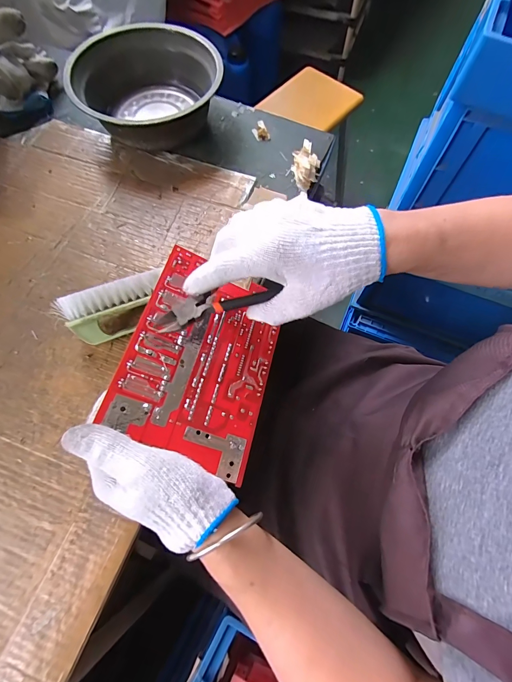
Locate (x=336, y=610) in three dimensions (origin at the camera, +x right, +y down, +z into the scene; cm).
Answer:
(6.3, 21.2, 24.2)

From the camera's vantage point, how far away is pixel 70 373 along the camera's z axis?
33.9 centimetres

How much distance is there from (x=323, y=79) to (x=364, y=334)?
2.557 feet

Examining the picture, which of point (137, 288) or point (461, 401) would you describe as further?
point (137, 288)

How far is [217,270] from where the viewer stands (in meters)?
0.25

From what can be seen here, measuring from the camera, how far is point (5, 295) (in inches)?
14.73

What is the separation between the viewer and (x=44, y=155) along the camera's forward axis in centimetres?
45.7

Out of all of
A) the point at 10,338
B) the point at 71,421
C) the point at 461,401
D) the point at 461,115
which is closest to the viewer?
the point at 461,401

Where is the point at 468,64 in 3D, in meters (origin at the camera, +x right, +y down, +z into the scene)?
(0.236, -0.305, 0.378)

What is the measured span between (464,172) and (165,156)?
1.357 feet

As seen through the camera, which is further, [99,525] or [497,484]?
[99,525]

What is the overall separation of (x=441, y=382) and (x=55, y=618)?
0.37 m

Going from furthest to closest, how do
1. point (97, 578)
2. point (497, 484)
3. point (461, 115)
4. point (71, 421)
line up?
1. point (461, 115)
2. point (71, 421)
3. point (97, 578)
4. point (497, 484)

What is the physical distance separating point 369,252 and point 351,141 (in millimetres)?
1662

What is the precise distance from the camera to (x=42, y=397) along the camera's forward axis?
329 mm

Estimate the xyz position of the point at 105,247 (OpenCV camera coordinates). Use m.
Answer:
(-0.179, -0.110, 0.401)

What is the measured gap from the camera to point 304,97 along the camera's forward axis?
1064mm

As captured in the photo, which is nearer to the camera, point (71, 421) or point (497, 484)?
point (497, 484)

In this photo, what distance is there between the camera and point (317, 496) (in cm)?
40.0

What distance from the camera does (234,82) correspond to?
128.9 cm

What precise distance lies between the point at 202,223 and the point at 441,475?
1.196 ft

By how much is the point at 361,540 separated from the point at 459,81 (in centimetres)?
53.4

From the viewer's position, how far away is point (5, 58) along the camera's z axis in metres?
0.45
